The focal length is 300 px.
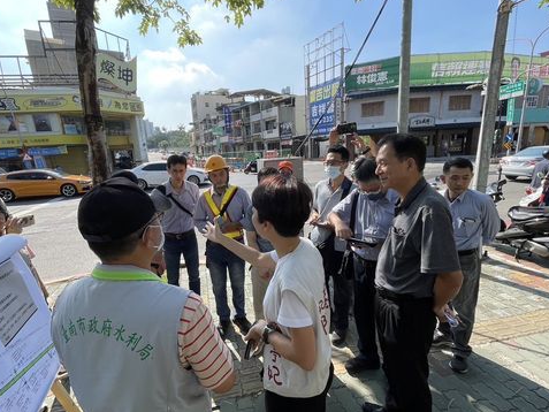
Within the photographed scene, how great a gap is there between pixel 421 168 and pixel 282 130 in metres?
37.6

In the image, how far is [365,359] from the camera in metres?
2.66

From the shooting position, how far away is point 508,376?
102 inches

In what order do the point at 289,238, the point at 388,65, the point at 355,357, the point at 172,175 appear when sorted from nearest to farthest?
the point at 289,238 → the point at 355,357 → the point at 172,175 → the point at 388,65

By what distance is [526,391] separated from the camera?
8.04ft

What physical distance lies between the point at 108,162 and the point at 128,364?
227 cm

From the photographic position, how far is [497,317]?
3491 mm

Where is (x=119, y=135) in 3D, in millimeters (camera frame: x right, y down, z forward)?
(-14058, -6343, 26674)

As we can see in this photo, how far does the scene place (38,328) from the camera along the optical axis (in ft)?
5.39

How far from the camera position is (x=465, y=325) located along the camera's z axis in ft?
8.79

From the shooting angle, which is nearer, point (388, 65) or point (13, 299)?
point (13, 299)

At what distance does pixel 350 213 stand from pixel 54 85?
28.3 meters

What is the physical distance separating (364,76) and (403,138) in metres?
29.0

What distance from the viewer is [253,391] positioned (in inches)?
96.9

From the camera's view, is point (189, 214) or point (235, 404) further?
point (189, 214)

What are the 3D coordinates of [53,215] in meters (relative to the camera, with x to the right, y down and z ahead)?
(-7.59, 0.35, 9.92)

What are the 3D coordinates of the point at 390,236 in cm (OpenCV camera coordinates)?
(72, 20, 196)

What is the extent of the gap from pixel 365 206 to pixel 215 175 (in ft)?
4.93

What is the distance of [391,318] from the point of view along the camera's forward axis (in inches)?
73.6

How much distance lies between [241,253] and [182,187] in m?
1.62

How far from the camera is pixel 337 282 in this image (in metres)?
3.14

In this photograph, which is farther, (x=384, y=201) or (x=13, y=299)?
(x=384, y=201)

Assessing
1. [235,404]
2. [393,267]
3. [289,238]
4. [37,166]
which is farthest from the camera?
[37,166]
